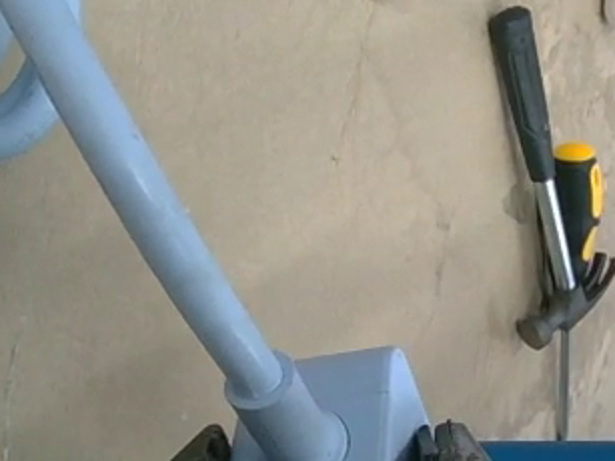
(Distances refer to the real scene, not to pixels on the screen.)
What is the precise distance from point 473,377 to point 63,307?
0.792ft

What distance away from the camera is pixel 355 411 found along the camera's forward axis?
12.7cm

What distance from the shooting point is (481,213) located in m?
0.386

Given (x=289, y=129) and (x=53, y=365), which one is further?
(x=289, y=129)

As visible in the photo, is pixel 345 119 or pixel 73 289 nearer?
pixel 73 289

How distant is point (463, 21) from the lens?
353 millimetres

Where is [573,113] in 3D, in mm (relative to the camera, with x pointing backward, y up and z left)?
(-469, 64, -147)

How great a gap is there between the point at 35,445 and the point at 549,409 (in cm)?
35.5

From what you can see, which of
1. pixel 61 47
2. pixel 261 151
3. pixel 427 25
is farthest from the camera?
pixel 427 25

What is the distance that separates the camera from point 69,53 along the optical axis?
103 mm

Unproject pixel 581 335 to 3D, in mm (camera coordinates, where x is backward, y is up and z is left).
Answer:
(-521, -65, -171)

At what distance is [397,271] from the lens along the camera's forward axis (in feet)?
1.088

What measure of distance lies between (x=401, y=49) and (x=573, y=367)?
282mm

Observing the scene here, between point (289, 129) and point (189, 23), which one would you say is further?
point (289, 129)

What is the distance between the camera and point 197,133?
0.239 meters

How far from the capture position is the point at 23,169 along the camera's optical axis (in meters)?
0.196

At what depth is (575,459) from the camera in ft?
0.526

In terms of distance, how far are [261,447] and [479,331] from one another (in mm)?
285

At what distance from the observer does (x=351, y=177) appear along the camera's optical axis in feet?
0.983

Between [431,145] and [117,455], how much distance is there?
17.9 cm

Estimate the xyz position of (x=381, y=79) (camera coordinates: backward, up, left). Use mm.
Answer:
(-309, 53, -27)

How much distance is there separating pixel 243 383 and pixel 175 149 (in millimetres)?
129

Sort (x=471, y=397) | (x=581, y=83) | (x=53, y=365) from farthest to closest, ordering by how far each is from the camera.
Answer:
1. (x=581, y=83)
2. (x=471, y=397)
3. (x=53, y=365)
